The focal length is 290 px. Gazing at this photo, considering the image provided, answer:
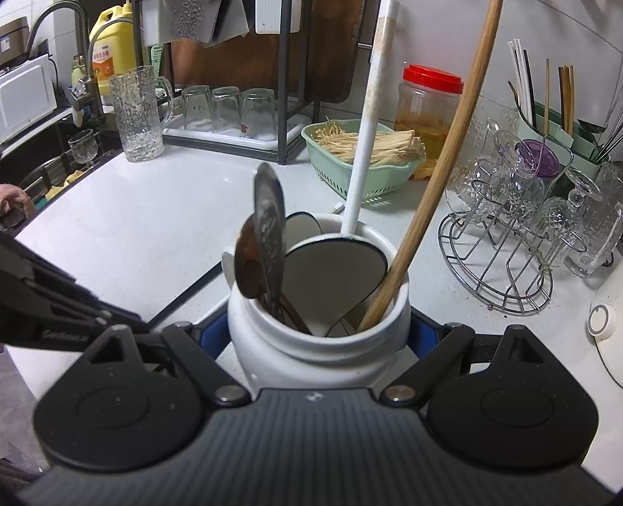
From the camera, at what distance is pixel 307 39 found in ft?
1.143

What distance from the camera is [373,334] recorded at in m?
0.084

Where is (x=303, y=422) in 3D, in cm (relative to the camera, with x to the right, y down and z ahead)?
(-0.2, 3.5, 4.7)

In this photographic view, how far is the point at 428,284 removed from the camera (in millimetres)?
269

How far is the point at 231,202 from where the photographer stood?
1.122 ft

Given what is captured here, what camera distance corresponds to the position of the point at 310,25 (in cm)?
36.0

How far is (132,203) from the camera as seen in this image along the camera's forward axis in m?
0.331

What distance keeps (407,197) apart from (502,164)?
0.146 meters

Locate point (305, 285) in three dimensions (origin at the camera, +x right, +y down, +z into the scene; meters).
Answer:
(-0.003, 0.015, 0.093)

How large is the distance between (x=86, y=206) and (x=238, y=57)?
1.147 feet

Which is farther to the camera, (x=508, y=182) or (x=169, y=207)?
(x=169, y=207)

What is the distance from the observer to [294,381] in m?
0.084

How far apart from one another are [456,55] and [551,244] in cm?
32.0

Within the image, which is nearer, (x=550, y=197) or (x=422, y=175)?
(x=550, y=197)

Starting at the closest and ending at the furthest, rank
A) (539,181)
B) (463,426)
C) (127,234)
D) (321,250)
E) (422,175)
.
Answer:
1. (463,426)
2. (321,250)
3. (539,181)
4. (127,234)
5. (422,175)

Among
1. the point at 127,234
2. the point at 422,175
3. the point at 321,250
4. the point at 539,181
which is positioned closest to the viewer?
the point at 321,250

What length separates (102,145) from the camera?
528mm

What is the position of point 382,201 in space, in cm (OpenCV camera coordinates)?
(8.6, -5.0, 36.5)

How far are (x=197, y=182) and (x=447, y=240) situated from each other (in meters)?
0.334

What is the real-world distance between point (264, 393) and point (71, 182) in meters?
0.553

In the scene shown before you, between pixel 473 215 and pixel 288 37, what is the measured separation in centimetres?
31.3

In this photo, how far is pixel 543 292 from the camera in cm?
26.0

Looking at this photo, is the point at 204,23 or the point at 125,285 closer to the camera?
the point at 125,285
